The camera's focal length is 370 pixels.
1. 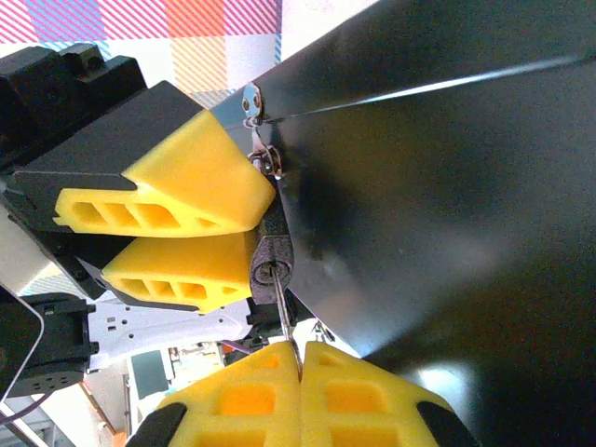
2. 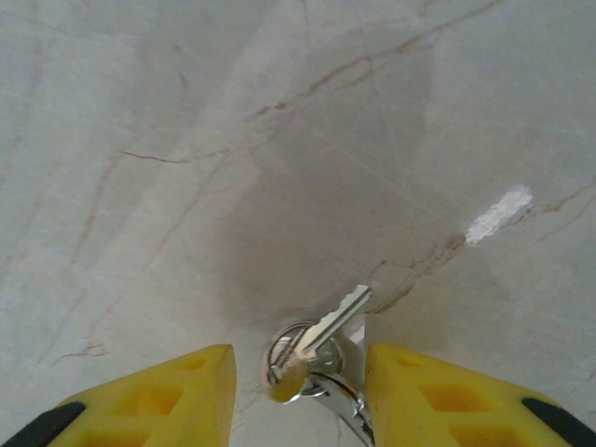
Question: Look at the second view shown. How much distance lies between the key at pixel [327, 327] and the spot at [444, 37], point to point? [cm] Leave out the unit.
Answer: 6.7

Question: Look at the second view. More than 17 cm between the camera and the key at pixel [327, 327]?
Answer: Nope.

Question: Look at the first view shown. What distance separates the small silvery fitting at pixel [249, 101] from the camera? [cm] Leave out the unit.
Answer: 12.9

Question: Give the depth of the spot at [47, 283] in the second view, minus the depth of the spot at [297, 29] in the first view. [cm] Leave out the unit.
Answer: -39.6

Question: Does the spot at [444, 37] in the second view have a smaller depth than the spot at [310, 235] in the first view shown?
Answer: Yep.

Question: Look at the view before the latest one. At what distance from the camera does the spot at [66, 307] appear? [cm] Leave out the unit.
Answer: 39.7

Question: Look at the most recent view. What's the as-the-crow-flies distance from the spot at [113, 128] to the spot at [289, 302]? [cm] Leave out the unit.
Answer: 6.1

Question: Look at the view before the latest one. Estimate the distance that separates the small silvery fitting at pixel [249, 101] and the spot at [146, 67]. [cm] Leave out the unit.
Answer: 53.1

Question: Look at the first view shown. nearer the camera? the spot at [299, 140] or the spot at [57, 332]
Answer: spot at [299, 140]

